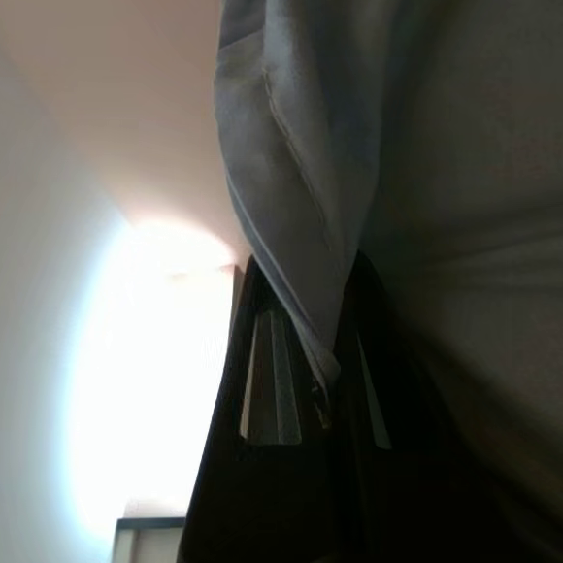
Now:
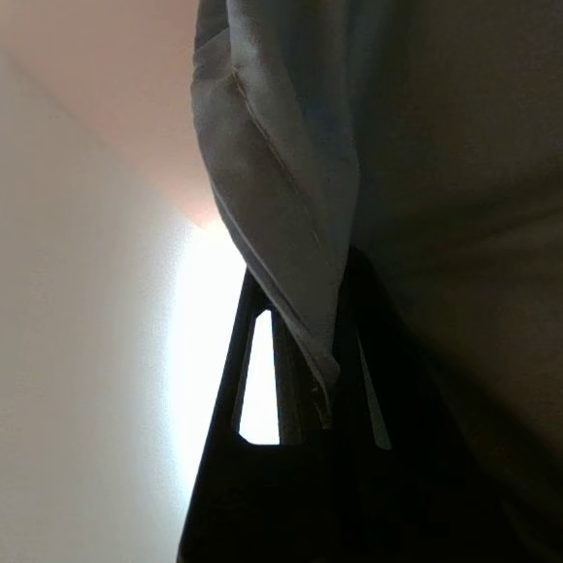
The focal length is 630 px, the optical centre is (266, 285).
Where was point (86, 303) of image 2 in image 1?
out of view
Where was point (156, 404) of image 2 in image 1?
[49, 391]
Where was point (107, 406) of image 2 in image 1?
out of view
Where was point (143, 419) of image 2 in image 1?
[31, 405]
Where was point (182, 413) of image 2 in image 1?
[73, 407]
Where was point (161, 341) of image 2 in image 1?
[66, 327]
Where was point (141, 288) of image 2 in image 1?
[56, 268]
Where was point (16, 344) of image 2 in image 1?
out of view
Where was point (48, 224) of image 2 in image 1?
out of view
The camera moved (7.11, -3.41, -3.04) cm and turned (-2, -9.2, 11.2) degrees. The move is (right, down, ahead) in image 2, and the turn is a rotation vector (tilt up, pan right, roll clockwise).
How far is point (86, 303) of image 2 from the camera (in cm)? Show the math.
Match in image 1: out of view, so can't triangulate
Depth ≈ 176.9 cm
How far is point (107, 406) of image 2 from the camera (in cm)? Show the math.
Match in image 1: out of view, so can't triangulate
Depth ≈ 175.7 cm
